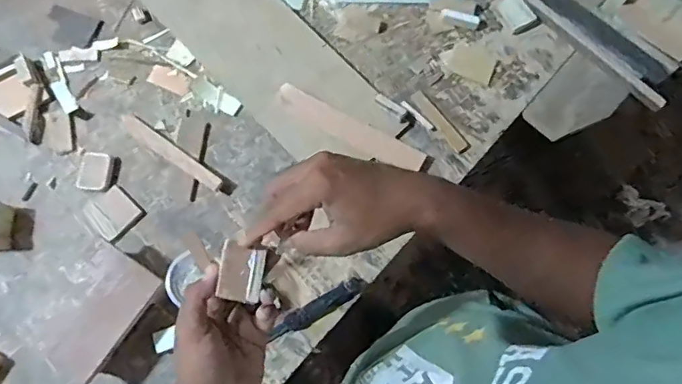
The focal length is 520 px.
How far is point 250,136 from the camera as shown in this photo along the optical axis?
2.469ft

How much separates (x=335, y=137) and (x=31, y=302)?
18.04 inches

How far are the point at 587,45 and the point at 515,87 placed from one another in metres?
0.132

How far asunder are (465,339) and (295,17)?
22.20 inches

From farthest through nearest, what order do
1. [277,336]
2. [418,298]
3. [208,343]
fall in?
[418,298], [277,336], [208,343]

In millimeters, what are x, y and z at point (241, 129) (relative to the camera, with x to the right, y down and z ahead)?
(-146, -91, 756)

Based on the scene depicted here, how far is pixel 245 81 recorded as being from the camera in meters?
0.754

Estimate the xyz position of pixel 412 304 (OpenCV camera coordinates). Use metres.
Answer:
(0.202, 0.321, 1.475)

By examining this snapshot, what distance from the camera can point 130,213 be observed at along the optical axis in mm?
717

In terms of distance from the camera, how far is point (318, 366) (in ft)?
4.791

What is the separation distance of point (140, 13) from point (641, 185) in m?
1.486

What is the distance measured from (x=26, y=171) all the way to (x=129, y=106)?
168 mm

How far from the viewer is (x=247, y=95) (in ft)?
2.476

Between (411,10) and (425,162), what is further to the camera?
(411,10)

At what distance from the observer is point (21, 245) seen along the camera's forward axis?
0.699 meters

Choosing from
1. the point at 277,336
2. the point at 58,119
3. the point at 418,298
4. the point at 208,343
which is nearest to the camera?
the point at 208,343

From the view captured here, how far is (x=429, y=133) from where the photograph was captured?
75.4 cm

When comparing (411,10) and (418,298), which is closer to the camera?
(411,10)

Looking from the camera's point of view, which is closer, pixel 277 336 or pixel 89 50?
pixel 277 336

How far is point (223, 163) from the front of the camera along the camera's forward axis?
0.745 m

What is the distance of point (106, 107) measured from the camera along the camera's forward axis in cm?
76.7

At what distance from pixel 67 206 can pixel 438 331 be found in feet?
1.781

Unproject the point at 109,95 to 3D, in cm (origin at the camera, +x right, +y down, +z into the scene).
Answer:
(-34.5, -14.3, 77.1)
